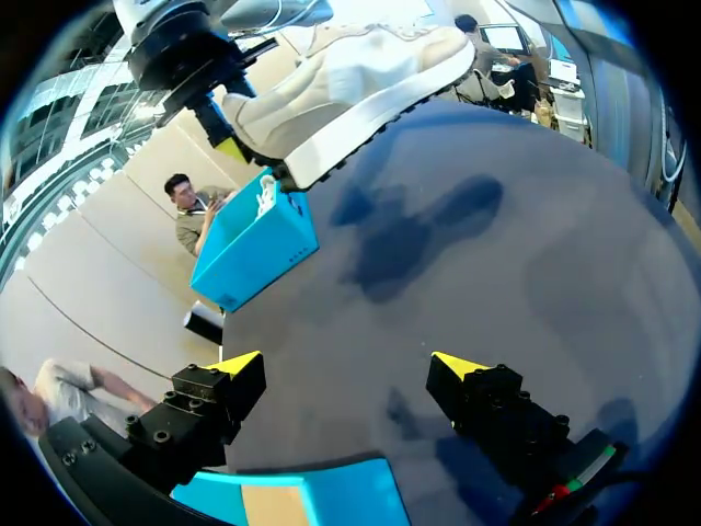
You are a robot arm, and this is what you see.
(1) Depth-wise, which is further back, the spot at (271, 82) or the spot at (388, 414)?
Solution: the spot at (271, 82)
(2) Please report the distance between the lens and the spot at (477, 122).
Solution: 18.3 in from the camera.
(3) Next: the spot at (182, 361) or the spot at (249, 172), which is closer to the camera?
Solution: The closer one is the spot at (182, 361).
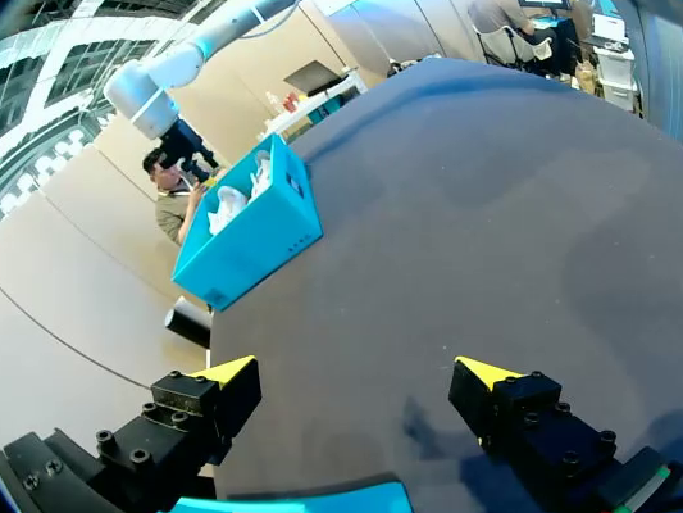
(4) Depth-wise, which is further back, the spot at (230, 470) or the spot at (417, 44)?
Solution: the spot at (417, 44)
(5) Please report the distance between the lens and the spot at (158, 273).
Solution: 70.0 in from the camera.
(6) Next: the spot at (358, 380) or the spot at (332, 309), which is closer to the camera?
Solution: The closer one is the spot at (358, 380).
